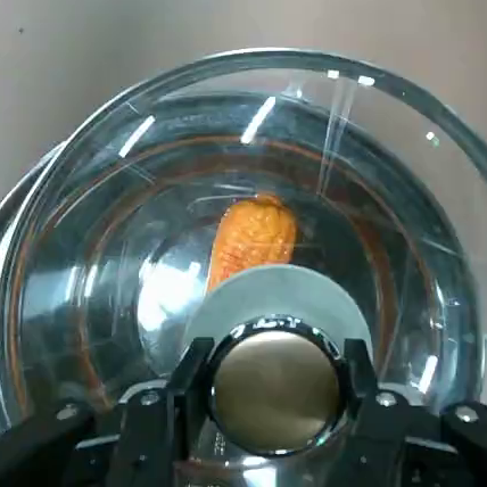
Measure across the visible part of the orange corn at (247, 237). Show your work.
Actual span ≈ 4.8 cm
Endpoints: (211, 250), (296, 220)
Span in the image = √((296 − 211)² + (250 − 220)²) = 90 px
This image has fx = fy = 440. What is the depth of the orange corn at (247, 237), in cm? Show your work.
Distance = focal length × actual span / span in the image = 440 × 4.8 / 90 = 23.5 cm
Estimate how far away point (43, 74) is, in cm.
31.5
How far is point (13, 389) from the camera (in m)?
0.178
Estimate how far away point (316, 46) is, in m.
0.338
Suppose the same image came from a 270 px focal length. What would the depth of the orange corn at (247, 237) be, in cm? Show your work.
Distance = focal length × actual span / span in the image = 270 × 4.8 / 90 = 14.4 cm
